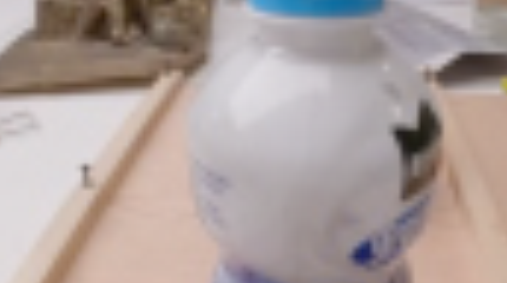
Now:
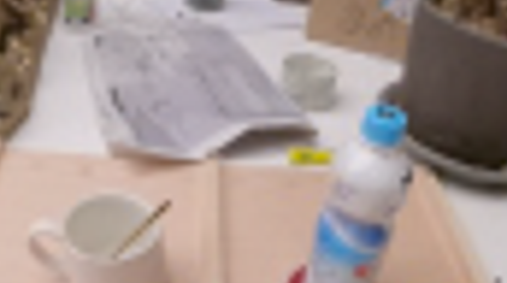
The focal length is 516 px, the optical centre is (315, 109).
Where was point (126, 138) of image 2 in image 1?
hidden
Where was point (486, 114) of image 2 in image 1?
out of view
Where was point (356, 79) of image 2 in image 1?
out of view
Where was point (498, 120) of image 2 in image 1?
out of view
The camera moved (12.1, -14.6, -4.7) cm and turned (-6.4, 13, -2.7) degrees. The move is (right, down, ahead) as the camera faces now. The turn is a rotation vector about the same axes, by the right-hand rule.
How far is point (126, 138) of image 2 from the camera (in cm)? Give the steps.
In image 1: hidden, so can't triangulate
Estimated depth ≈ 58.6 cm
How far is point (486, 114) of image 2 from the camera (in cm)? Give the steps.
In image 1: out of view, so can't triangulate
Estimated depth ≈ 63.7 cm
